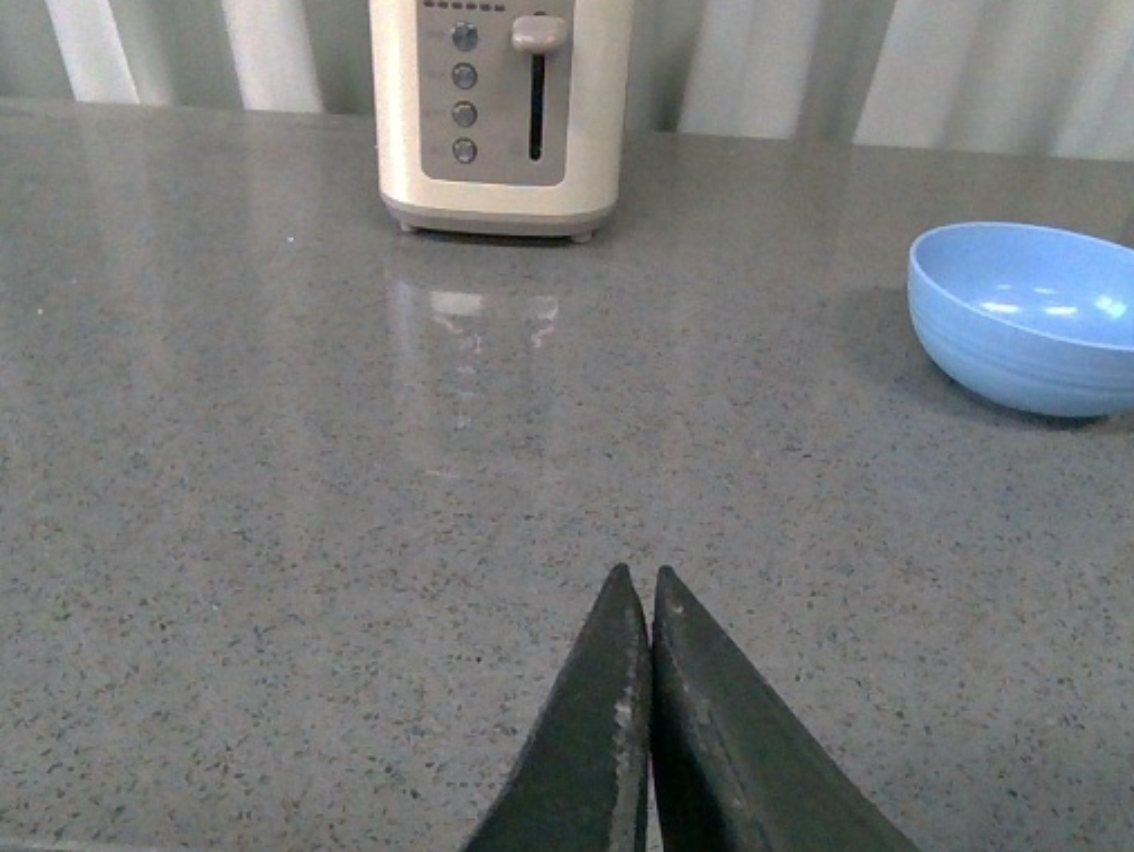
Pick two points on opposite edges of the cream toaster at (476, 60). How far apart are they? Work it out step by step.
Real size: about 14.1 cm
Edges: (373, 56), (626, 68)
Apparent size = sqrt((626 - 373)^2 + (68 - 56)^2) = 253 px
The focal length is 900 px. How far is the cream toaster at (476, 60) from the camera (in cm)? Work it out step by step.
Distance from the camera = focal length * real size / apparent size = 900 * 14.1 / 253 = 50.2 cm
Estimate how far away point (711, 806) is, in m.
0.07
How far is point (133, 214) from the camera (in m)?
0.59
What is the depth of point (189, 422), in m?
0.38
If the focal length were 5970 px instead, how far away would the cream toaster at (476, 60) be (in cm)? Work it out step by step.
Distance from the camera = focal length * real size / apparent size = 5970 * 14.1 / 253 = 332.7 cm
